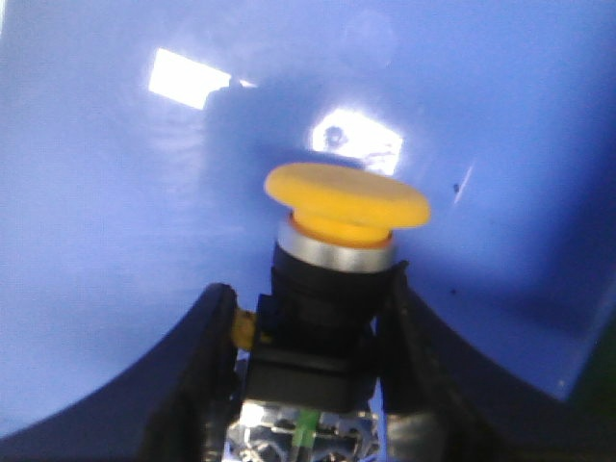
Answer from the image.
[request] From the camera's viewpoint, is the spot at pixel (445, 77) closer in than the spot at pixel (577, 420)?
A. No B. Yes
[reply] A
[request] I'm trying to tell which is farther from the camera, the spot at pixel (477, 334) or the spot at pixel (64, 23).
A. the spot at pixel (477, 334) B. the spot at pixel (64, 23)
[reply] A
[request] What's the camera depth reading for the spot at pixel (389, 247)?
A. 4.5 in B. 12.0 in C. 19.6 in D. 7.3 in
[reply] A
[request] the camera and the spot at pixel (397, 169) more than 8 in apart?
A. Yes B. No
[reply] B
